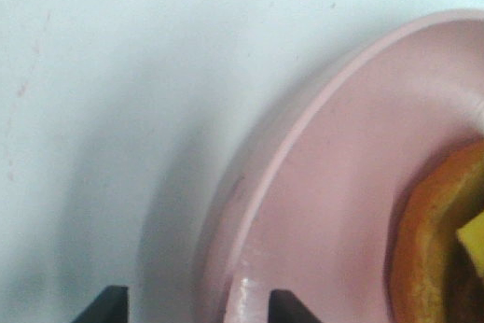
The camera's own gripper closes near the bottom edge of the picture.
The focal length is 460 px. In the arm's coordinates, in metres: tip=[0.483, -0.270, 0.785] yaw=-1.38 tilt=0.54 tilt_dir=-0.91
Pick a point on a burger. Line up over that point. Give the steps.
Burger: pixel (450, 284)
Where the gripper would land: (166, 295)
Error right in the image ≈ 0.091 m
Error up in the image ≈ -0.001 m
Image right, in the arm's axes = (cos(yaw), sin(yaw)) = (cos(-1.38), sin(-1.38)) = (0.190, -0.982)
Image up, in the arm's axes = (-sin(yaw), cos(yaw)) = (0.982, 0.190)
Move = error right × image right + error up × image up = 0.091 × (0.190, -0.982) + (-0.001) × (0.982, 0.190) = (0.016, -0.090) m
Target = tip + move = (0.483, -0.270) + (0.016, -0.090) = (0.499, -0.360) m
Distance to move = √(0.016² + (-0.090)²) = 0.091 m
Already lined up (within 0.02 m)? 0.091 ≥ 0.02, so no
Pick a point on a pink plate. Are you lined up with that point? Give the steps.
Pink plate: pixel (306, 208)
Where the gripper would land: (166, 295)
Error right in the image ≈ 0.049 m
Error up in the image ≈ 0.024 m
Image right, in the arm's axes = (cos(yaw), sin(yaw)) = (cos(-1.38), sin(-1.38)) = (0.190, -0.982)
Image up, in the arm's axes = (-sin(yaw), cos(yaw)) = (0.982, 0.190)
Move = error right × image right + error up × image up = 0.049 × (0.190, -0.982) + 0.024 × (0.982, 0.190) = (0.033, -0.044) m
Target = tip + move = (0.483, -0.270) + (0.033, -0.044) = (0.516, -0.314) m
Distance to move = √(0.033² + (-0.044)²) = 0.055 m
Lined up (within 0.02 m)? 0.055 ≥ 0.02, so no
